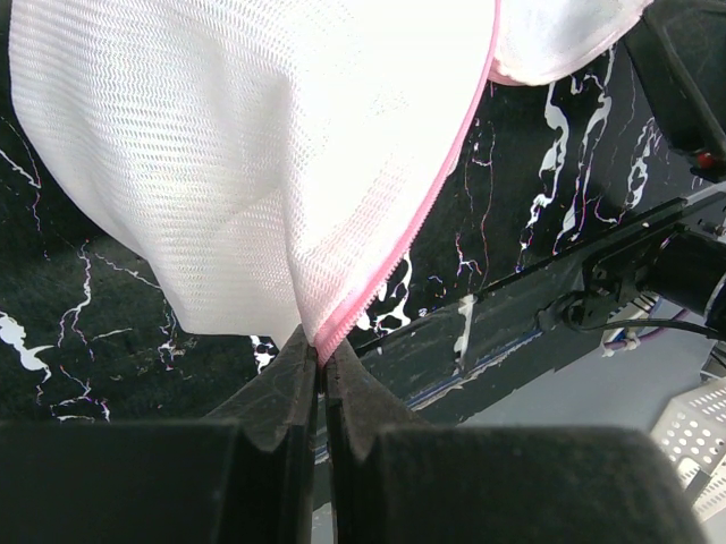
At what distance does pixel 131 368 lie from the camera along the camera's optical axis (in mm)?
220

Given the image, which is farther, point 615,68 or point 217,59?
point 615,68

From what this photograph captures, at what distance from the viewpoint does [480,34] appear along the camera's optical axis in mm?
118

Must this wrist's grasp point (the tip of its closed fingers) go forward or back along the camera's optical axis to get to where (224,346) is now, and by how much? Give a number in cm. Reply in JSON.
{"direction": "forward", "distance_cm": 9.5}

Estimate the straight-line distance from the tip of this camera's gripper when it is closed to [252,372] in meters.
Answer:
0.127

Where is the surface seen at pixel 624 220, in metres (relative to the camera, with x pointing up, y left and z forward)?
(0.042, -0.210, 0.409)

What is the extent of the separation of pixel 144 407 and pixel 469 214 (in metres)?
0.210

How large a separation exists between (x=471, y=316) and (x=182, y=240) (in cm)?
25.8

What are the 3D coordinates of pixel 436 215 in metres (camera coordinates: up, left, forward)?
(0.032, -0.042, 0.286)

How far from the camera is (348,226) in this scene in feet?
0.364

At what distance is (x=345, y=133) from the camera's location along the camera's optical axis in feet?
0.355

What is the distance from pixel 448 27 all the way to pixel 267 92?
4.6 centimetres

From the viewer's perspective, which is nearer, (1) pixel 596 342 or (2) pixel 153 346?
(2) pixel 153 346

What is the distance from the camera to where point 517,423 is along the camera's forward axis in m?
0.467

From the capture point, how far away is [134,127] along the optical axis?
0.375 ft

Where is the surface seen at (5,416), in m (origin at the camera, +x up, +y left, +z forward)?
(-0.062, 0.152, 0.195)

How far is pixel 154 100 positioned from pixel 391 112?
56 millimetres

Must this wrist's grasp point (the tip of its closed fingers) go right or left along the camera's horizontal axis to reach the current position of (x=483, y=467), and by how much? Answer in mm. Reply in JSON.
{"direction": "right", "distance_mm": 21}

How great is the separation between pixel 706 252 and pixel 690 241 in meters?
0.016

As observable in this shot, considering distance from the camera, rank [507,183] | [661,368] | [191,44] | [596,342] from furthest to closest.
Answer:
[661,368], [596,342], [507,183], [191,44]

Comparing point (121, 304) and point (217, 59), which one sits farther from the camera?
point (121, 304)

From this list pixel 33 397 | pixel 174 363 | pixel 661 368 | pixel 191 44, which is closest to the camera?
pixel 191 44

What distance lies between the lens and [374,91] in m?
0.110

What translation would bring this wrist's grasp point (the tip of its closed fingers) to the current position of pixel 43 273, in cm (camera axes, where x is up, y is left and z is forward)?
(1.9, 11.1, 3.3)

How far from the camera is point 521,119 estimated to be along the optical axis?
0.291 metres

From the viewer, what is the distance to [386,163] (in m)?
0.113

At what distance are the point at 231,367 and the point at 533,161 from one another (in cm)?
22.0
